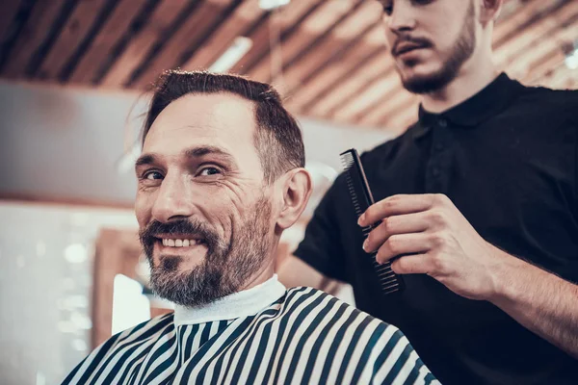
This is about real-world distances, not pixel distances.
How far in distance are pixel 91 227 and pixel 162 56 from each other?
1418 mm

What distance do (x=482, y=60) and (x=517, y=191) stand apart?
0.38 metres

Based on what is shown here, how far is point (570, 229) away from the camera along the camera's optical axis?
1.48 metres

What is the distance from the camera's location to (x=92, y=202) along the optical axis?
205 inches

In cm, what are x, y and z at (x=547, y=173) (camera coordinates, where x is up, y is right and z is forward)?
(4, 57, 150)

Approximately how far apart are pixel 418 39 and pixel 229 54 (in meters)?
3.02

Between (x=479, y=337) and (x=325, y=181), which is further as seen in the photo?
(x=325, y=181)

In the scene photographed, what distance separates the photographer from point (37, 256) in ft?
16.2

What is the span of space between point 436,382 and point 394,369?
0.07m

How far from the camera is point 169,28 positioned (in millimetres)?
4340

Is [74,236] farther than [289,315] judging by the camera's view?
Yes

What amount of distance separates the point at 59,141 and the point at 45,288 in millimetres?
1115

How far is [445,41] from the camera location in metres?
1.62

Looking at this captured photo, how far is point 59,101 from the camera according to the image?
523cm

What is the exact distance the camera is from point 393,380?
1109 mm

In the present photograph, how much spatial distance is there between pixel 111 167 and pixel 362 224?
4.30m

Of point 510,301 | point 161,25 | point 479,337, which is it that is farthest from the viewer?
point 161,25

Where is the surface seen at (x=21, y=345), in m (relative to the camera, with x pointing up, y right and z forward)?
(-1.06, -1.85, 4.73)

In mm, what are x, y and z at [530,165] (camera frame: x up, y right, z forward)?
(62, 541, 1529)

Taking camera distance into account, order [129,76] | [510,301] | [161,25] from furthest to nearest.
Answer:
[129,76]
[161,25]
[510,301]

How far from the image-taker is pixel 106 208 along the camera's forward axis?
5207 mm

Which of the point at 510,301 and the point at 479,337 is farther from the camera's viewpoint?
the point at 479,337

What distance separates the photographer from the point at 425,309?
1.54 metres
